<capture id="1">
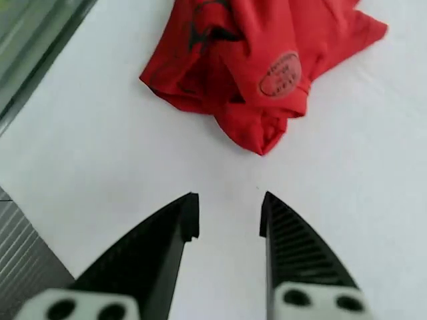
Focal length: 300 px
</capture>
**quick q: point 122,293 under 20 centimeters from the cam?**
Yep.

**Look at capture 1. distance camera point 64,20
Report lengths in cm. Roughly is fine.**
32 centimeters.

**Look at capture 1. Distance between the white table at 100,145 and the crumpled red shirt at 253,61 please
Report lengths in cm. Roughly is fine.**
18 centimeters.

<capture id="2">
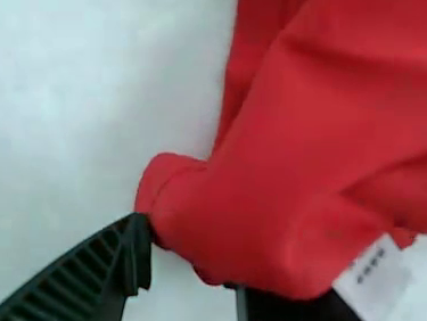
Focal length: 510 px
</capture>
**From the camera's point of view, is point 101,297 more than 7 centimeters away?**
Yep.

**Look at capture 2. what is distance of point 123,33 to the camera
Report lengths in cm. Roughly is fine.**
13 centimeters.

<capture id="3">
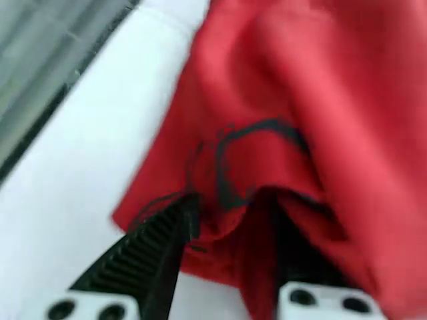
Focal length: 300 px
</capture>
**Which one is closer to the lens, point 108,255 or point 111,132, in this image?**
Point 108,255.

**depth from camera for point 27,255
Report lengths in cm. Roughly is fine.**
19 centimeters.

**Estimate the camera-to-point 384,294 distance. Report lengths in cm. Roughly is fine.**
7 centimeters.

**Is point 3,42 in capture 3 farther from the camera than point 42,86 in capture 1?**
Nope.

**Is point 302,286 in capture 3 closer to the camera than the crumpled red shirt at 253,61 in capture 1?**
Yep.

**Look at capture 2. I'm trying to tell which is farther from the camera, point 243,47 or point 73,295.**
Point 243,47.

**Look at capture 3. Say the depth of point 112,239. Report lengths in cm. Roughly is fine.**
18 centimeters.

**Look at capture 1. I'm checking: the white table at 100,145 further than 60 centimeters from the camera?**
Nope.

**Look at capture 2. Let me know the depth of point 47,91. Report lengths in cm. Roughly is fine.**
13 centimeters.

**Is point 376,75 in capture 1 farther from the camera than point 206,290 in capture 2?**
Yep.

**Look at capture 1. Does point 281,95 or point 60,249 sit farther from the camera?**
Point 60,249.

